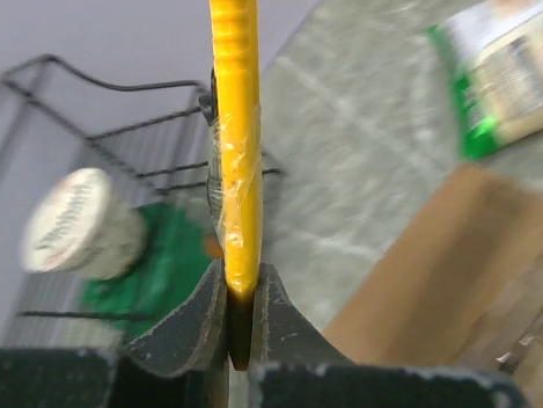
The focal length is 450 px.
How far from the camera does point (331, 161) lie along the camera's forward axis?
51.8 cm

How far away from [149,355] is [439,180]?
414mm

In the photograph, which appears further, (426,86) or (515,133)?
(426,86)

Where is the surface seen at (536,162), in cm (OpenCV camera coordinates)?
(23.6, -3.7, 40.4)

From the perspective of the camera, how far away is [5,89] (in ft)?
1.51

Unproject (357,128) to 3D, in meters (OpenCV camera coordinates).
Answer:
(0.098, -0.087, 0.524)

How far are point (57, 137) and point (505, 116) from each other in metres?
0.46

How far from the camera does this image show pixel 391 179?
470mm

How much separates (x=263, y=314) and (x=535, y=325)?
0.14 meters

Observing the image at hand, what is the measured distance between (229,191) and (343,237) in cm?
36.9

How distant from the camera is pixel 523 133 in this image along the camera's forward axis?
1.290ft

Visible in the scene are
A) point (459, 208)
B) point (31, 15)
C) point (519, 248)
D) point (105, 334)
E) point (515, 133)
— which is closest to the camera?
point (519, 248)

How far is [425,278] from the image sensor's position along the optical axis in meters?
0.22

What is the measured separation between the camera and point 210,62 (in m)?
0.61

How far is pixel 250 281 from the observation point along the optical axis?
0.379 feet

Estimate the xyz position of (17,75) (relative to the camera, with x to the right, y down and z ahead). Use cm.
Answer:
(-26.0, -13.1, 46.4)

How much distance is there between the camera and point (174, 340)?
0.08 m

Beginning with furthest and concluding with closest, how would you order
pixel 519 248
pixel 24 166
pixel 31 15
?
pixel 24 166 → pixel 31 15 → pixel 519 248

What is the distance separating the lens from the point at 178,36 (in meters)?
0.56

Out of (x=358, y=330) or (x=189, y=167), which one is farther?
(x=189, y=167)

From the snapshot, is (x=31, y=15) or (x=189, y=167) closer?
(x=31, y=15)

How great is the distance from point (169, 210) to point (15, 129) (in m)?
0.21

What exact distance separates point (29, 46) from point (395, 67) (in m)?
0.40
